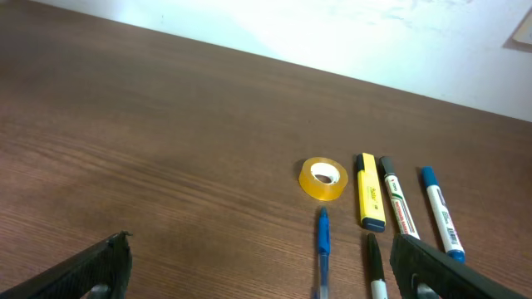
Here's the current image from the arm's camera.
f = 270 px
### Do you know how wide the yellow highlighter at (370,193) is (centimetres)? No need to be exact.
3 cm

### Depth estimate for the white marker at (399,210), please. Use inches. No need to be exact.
12 in

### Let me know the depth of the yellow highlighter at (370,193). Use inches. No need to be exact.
12 in

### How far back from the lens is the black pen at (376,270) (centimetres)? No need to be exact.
25 cm

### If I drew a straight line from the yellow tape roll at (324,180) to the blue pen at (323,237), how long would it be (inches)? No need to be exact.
3 in

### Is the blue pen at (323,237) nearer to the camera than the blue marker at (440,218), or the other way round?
the blue pen

